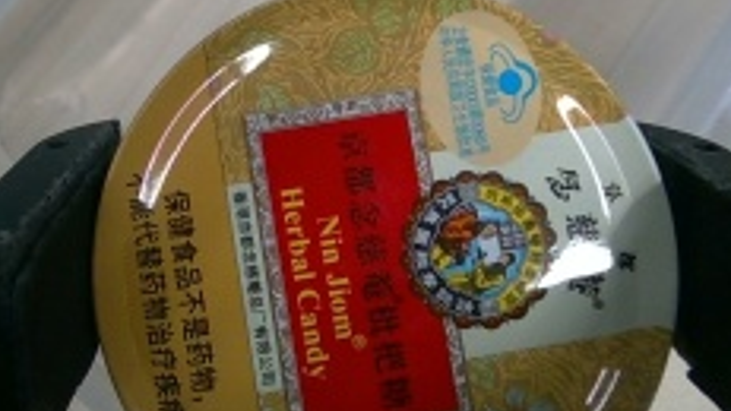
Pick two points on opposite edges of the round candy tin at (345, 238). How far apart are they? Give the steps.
Physical size ≈ 6.6 cm
Opposite edges: (99, 238), (672, 238)
Size in pixels = 672 - 99 = 573 px
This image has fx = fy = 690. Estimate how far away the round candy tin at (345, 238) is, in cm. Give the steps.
Depth = focal length · physical size / size in pixels = 690 · 6.6 / 573 = 7.9 cm
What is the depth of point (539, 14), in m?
0.244
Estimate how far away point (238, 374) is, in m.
0.076
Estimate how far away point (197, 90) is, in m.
0.079
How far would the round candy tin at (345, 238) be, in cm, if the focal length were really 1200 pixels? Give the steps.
Depth = focal length · physical size / size in pixels = 1200 · 6.6 / 573 = 13.8 cm
